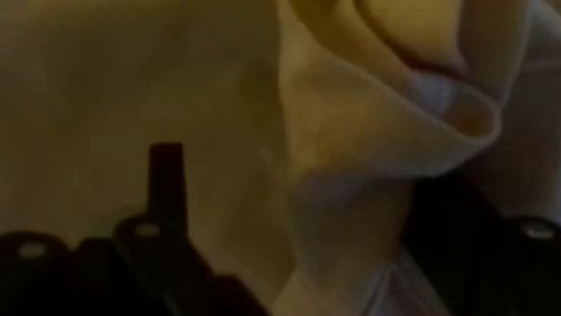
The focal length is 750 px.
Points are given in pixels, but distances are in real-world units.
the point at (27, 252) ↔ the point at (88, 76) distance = 8.0 centimeters.
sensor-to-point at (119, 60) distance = 18.5 centimeters.
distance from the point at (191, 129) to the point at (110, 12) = 3.7 centimeters.
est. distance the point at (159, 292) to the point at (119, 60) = 9.5 centimeters.
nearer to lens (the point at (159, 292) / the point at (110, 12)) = The point at (159, 292).
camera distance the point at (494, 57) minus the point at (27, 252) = 3.0 centimeters.
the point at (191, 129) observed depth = 19.2 centimeters.
